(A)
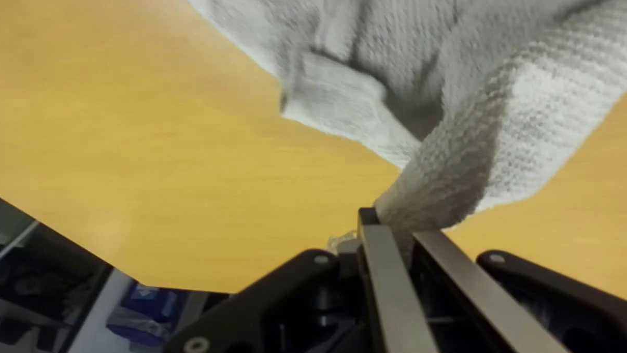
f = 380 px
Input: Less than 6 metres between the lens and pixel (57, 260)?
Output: yes
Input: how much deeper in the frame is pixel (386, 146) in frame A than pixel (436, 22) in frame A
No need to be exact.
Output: ~0.09 metres
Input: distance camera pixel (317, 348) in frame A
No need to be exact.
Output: ~0.11 metres
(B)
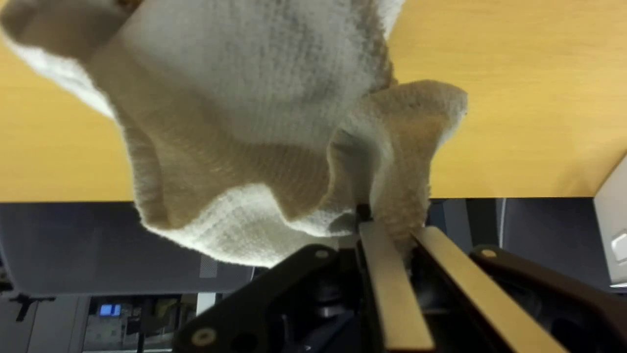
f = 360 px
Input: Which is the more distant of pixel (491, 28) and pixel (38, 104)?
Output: pixel (38, 104)
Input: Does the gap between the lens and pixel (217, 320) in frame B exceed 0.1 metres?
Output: no
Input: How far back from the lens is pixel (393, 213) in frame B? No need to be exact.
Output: ~0.13 metres
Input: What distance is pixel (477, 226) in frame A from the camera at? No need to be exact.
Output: ~0.40 metres
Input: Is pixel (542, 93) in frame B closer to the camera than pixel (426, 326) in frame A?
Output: no
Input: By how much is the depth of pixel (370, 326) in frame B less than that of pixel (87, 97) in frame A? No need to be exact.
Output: 0.28 metres
